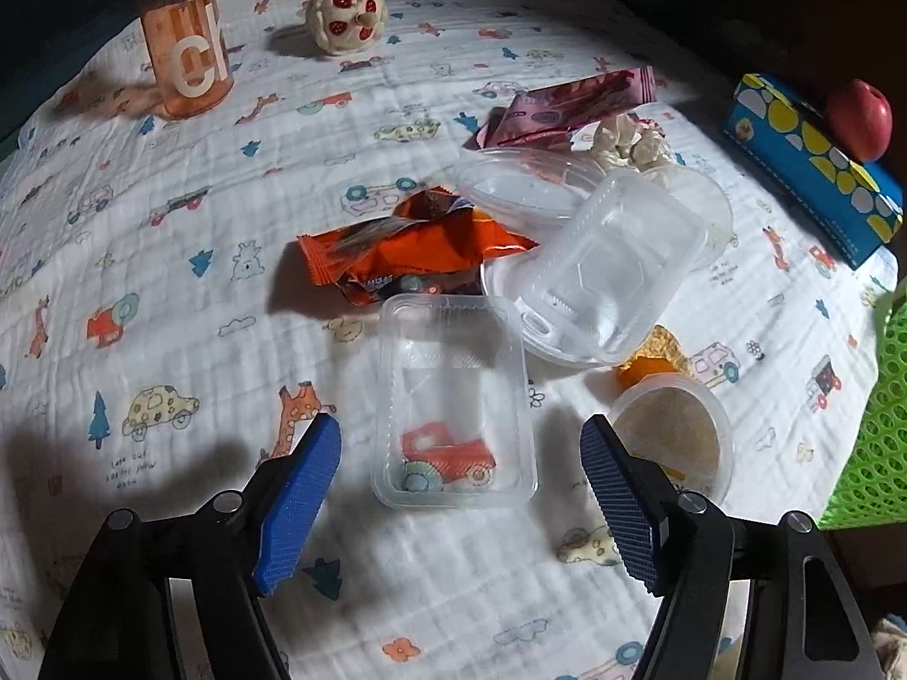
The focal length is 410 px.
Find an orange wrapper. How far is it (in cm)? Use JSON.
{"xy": [433, 244], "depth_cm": 18.4}
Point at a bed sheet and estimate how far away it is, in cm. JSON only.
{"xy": [133, 268], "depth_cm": 19.3}
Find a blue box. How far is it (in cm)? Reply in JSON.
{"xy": [767, 128], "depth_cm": 29.4}
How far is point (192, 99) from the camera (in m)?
0.261
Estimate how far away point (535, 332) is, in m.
0.175
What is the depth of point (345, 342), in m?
0.187
